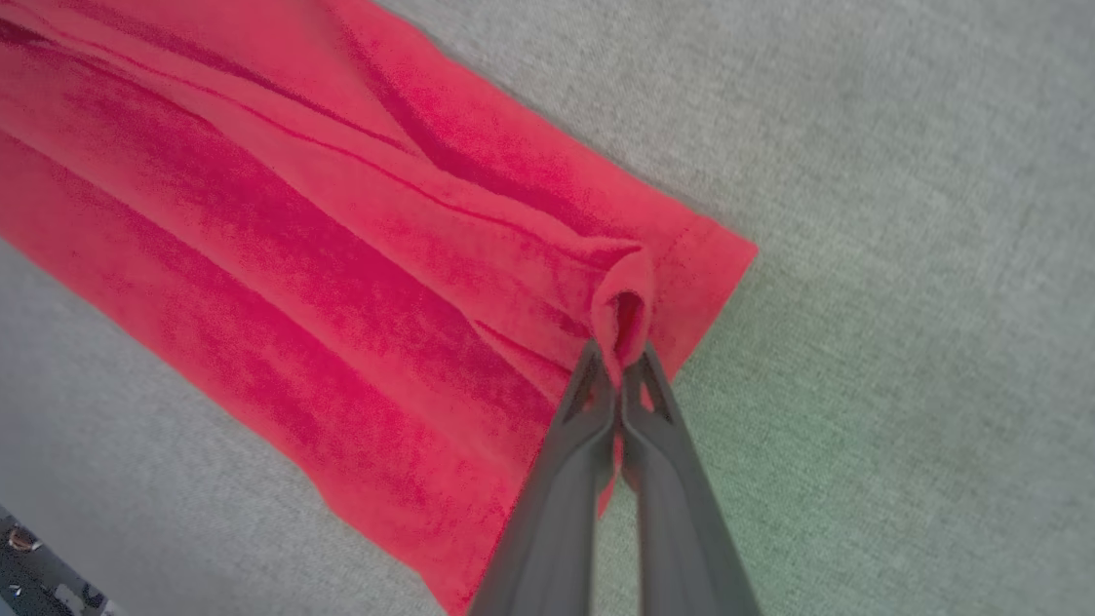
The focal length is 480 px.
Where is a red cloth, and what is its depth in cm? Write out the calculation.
Location: (364, 247)
Edge pixels: (159, 354), (424, 38)
Span in pixels = sqrt((424 - 159)**2 + (354 - 38)**2) = 412 px
Physical span ~ 13.0 cm
Depth = focal length * physical span / span in pixels = 480 * 13.0 / 412 = 15.1 cm
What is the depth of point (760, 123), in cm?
13.5
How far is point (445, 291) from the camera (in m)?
0.137
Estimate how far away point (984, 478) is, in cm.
12.5
